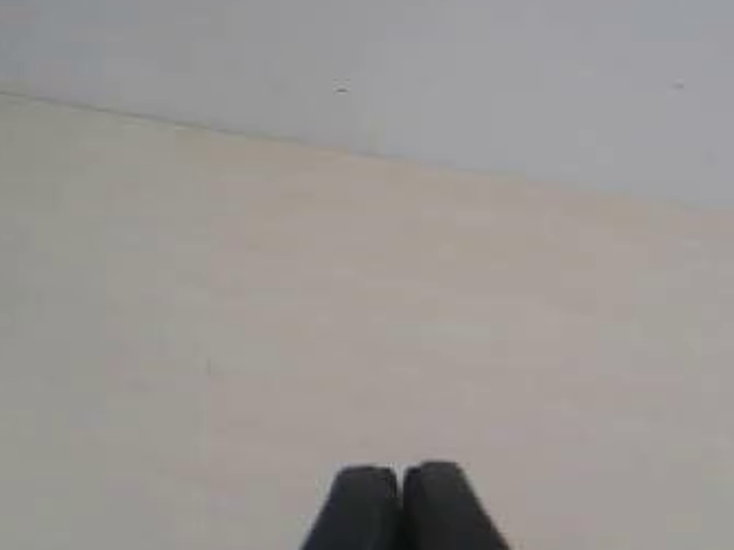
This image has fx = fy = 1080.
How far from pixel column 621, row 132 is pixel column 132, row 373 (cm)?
roughly 36.0 cm
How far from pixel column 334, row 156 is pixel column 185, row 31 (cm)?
roughly 12.5 cm
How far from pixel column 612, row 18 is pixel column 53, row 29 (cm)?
roughly 35.8 cm
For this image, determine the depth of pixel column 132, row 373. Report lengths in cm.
roughly 48.1 cm
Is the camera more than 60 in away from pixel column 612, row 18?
no
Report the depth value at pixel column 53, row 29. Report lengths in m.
roughly 0.707 m
